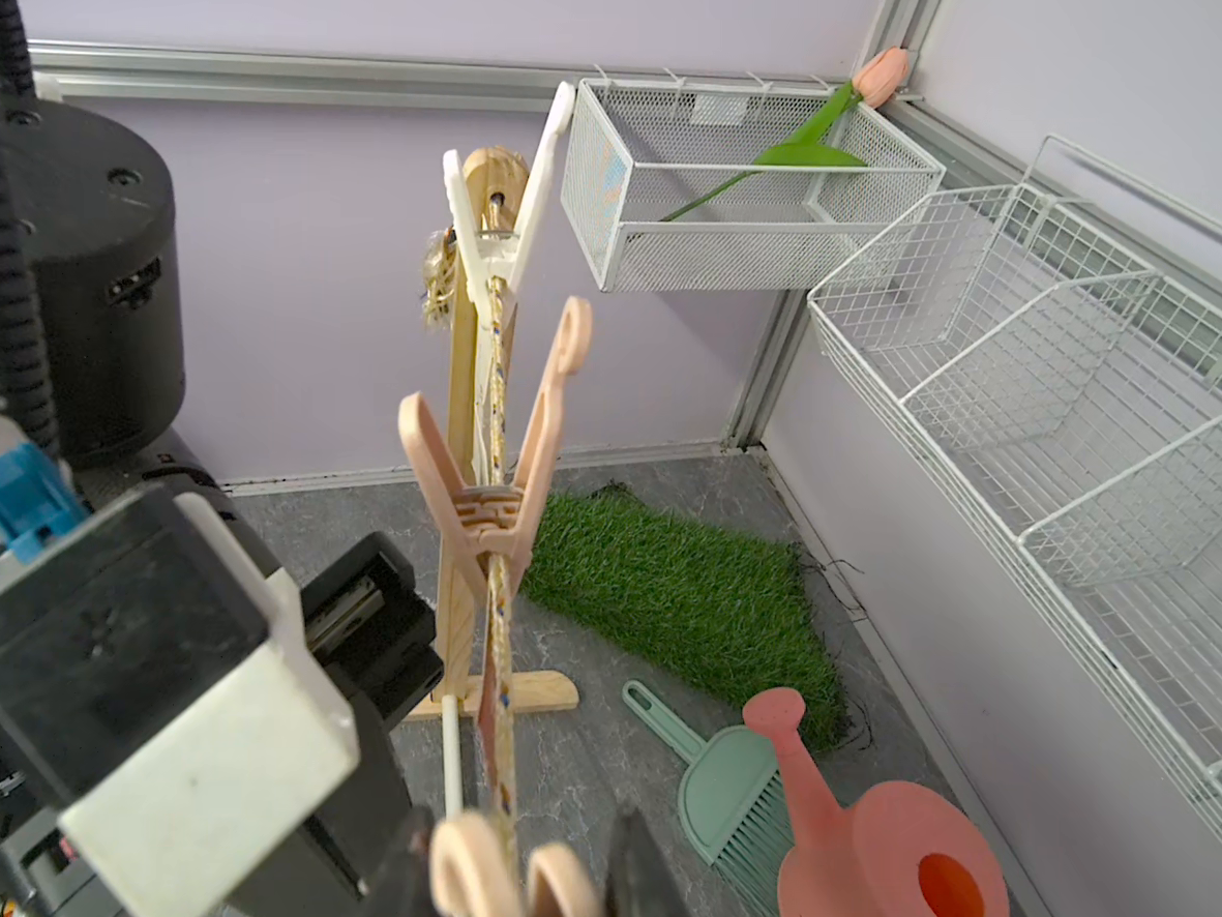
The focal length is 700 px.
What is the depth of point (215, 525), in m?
0.097
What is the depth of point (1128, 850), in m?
0.475
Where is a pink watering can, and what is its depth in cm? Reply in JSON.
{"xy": [895, 898], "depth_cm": 40.8}
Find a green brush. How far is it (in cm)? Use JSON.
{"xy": [729, 791], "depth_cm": 55.9}
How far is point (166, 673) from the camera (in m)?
0.085
